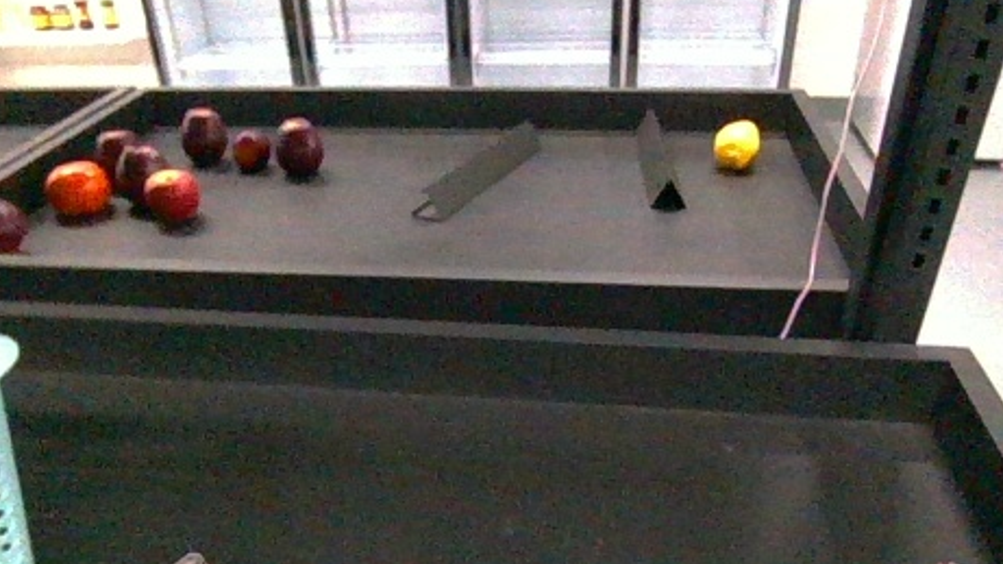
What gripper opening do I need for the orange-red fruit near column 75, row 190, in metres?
approx. 0.089m
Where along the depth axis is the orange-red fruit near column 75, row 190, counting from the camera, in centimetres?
approx. 123.5cm
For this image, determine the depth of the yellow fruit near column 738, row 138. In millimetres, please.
approx. 1277mm
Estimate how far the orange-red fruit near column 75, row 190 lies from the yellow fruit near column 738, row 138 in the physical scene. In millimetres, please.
approx. 966mm
